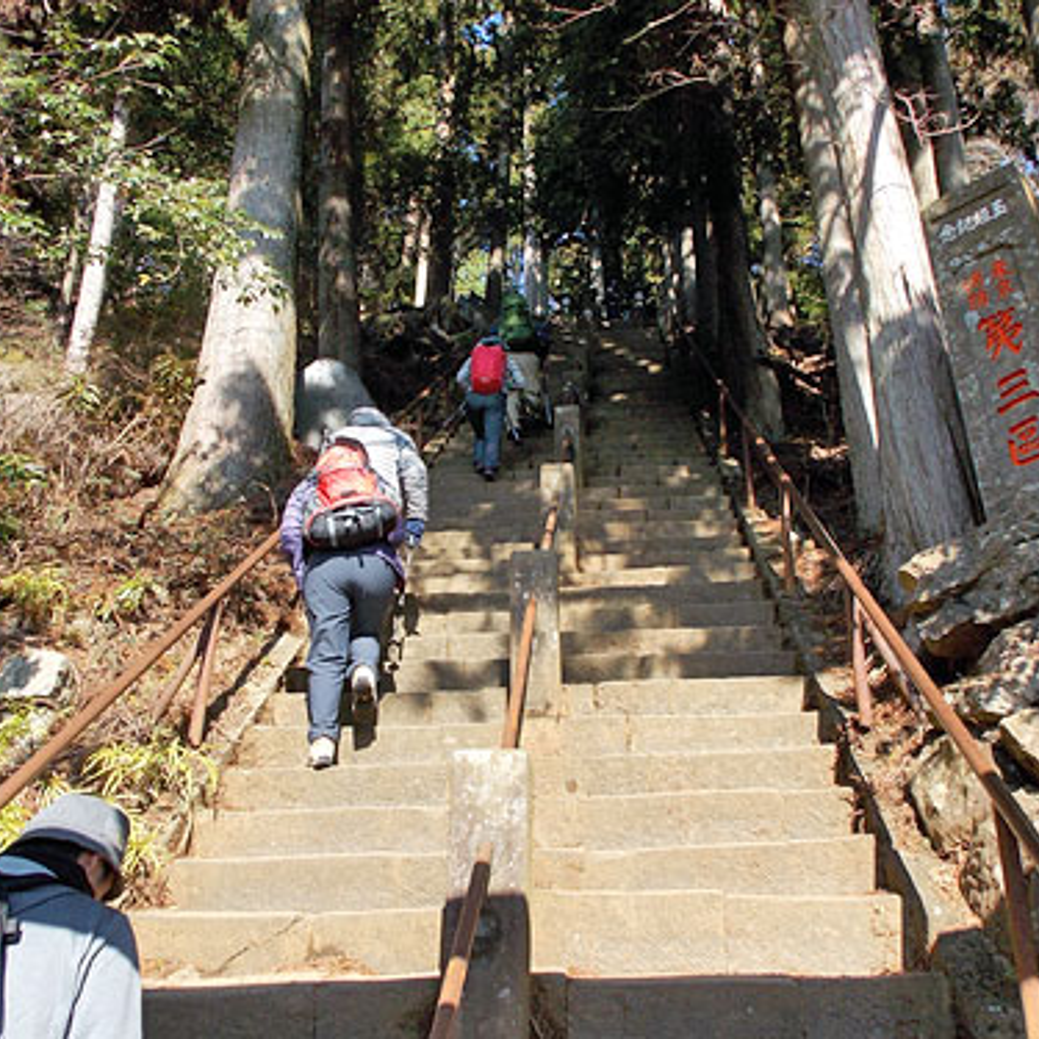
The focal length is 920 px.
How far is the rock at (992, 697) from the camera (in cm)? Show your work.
Endpoints: (958, 714), (1016, 685)
Physical size: about 29.0 cm
Apparent size = sqrt((1016 - 958)^2 + (714 - 685)^2) = 65 px
Distance from the camera = focal length * physical size / apparent size = 920 * 29.0 / 65 = 410.5 cm
